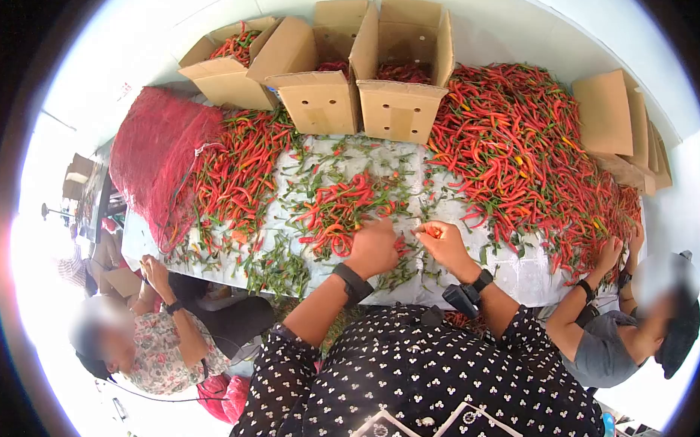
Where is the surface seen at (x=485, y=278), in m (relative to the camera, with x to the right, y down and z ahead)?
(0.222, 0.098, 0.323)

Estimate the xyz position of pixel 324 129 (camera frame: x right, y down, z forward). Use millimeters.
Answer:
(-64, -218, 534)

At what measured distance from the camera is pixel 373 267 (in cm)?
40.4

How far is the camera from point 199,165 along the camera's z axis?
55.7 cm

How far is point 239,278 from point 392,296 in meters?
0.37

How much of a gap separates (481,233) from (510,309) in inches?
9.07

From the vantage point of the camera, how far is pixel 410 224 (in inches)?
19.35

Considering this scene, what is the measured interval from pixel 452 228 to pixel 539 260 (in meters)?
0.33

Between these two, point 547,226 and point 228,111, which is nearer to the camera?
point 547,226

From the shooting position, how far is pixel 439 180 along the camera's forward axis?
51.5 cm

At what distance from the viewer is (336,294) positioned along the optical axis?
0.36 metres

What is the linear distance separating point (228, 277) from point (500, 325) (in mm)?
606

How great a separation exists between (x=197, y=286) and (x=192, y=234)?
0.50 m

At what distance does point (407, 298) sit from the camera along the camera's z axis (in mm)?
465

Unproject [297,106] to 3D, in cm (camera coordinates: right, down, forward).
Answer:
(-11.8, -24.3, 45.0)

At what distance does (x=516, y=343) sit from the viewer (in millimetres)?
254

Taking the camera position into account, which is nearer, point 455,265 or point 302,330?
point 302,330

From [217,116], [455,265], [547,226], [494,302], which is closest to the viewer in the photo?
[494,302]

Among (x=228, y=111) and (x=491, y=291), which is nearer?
(x=491, y=291)

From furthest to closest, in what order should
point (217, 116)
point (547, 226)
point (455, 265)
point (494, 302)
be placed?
point (217, 116)
point (547, 226)
point (455, 265)
point (494, 302)

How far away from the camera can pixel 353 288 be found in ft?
1.23

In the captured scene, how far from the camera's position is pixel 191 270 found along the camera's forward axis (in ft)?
1.77

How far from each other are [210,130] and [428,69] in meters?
0.65
